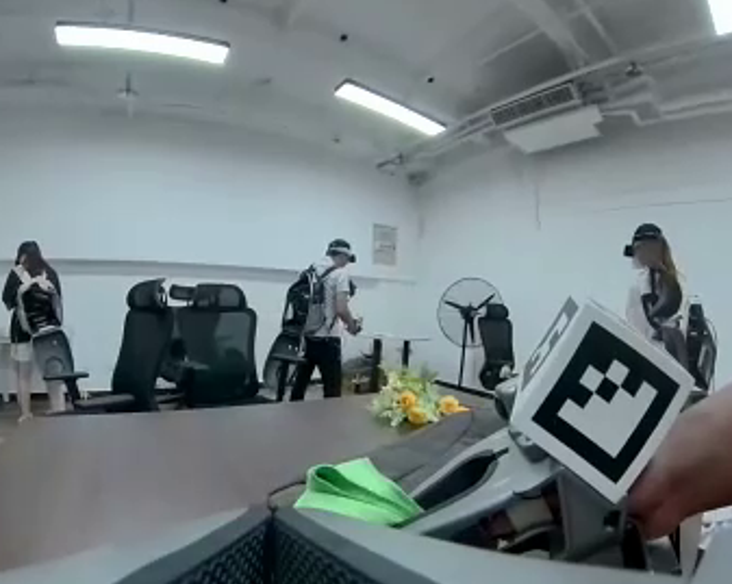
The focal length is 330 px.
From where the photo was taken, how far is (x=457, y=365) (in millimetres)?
4326

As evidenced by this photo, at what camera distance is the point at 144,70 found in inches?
93.92

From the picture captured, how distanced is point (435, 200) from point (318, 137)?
194.8 centimetres

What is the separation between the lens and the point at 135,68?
231.9 cm

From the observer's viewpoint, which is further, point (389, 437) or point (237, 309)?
point (237, 309)

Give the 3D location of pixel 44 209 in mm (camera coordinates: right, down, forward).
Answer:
(-2971, -971, 2196)

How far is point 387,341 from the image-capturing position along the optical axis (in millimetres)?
4315

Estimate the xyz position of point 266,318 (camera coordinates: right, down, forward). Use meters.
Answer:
(-1.150, 0.288, 3.694)

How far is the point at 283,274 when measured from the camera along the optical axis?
384.1 cm

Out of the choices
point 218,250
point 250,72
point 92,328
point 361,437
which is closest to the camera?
point 361,437

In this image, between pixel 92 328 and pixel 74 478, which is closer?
pixel 74 478

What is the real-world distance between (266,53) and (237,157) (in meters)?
1.199

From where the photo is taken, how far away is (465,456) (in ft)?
0.721

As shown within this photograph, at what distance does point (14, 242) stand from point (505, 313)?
4.966m

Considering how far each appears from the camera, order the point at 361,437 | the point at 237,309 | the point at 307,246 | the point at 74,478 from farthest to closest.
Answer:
the point at 307,246 > the point at 237,309 > the point at 361,437 > the point at 74,478

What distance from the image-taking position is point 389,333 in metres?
4.852

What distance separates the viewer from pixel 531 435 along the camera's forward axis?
0.138m

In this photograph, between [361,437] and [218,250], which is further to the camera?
[218,250]

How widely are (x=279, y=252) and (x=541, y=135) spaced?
120.82 inches

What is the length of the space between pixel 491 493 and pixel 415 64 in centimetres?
374.8

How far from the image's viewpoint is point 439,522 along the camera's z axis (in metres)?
0.159

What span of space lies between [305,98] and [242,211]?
1.419m

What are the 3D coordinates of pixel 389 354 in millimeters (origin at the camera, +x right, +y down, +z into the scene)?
(328, 812, 4319)
